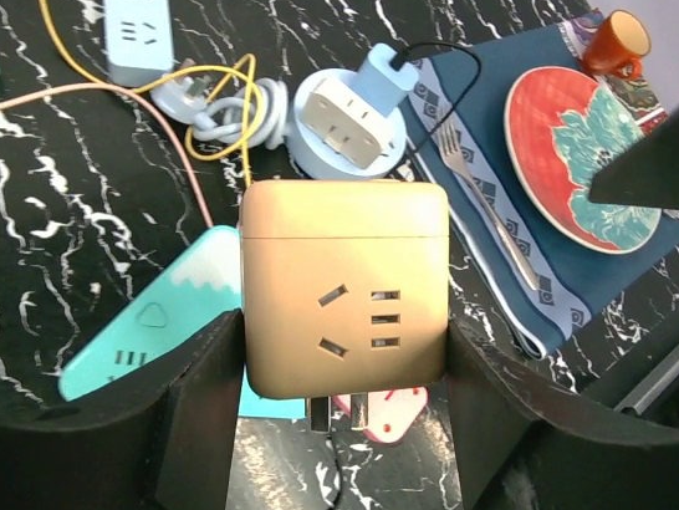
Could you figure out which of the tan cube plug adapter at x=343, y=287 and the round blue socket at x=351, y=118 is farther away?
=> round blue socket
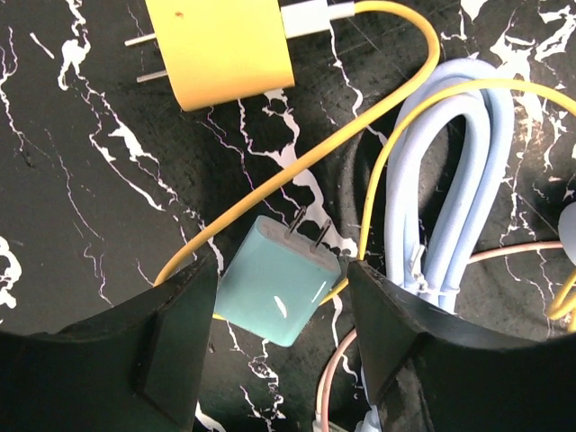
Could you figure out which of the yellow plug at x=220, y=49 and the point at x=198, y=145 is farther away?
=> point at x=198, y=145
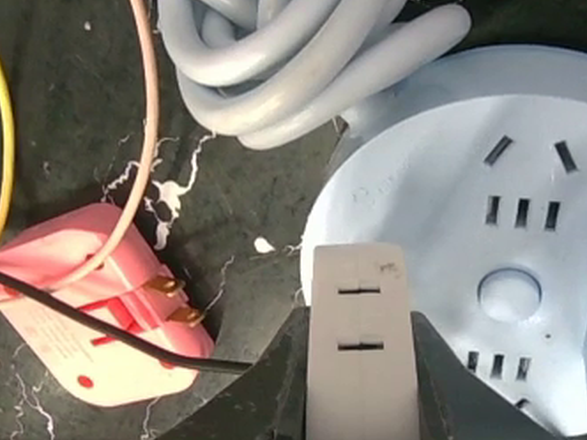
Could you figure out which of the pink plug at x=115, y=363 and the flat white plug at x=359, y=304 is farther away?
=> pink plug
